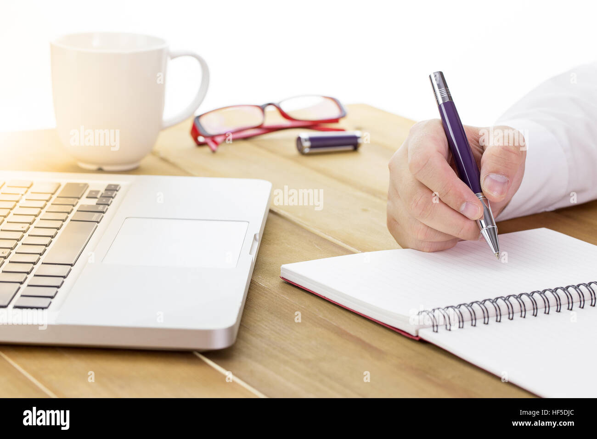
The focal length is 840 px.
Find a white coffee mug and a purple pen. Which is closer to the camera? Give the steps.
White coffee mug: at (114, 95), depth ≈ 61.1 cm
Purple pen: at (463, 158), depth ≈ 51.3 cm
Compare the depths: 51.3 < 61.1
Closer: purple pen
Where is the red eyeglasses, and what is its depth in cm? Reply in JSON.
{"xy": [256, 119], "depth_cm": 77.2}
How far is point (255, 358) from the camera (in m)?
0.432
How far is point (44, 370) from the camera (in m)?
0.419
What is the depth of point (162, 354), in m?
0.431
